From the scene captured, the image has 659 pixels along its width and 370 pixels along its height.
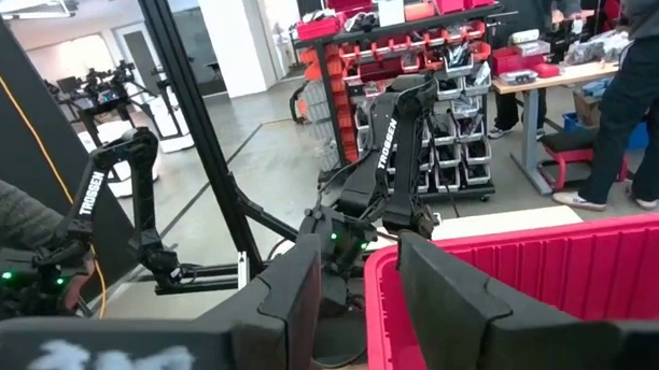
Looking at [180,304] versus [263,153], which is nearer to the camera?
[180,304]

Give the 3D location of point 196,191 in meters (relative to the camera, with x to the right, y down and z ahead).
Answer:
(-1.365, 0.072, 3.546)

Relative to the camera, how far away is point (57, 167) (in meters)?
2.157

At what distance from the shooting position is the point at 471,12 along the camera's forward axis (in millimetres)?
1934

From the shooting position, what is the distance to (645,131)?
99.69 inches

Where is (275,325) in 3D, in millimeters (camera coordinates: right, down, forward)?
(-9, 22, 54)

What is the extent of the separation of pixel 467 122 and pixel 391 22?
78.2 centimetres

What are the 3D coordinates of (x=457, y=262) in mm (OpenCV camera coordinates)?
(30, 18, 81)

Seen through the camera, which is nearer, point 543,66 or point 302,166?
point 543,66

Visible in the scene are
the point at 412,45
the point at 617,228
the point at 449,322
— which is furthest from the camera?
the point at 412,45

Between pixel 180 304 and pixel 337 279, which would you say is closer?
pixel 337 279

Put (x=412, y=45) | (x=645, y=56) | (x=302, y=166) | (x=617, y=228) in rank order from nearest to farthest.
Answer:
(x=617, y=228), (x=645, y=56), (x=412, y=45), (x=302, y=166)

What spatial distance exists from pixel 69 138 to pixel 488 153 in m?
2.762

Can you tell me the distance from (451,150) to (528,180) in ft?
2.237

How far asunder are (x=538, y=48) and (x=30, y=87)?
3.095 meters

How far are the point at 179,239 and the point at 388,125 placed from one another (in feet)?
8.517

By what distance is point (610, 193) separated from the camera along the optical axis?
7.429ft

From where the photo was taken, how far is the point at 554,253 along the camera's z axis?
0.495m

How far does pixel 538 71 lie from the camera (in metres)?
2.094

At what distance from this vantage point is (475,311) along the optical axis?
0.061 metres

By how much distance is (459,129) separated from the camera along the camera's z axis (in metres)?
2.258

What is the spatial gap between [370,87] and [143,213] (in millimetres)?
1786

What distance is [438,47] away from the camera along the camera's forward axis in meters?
2.077
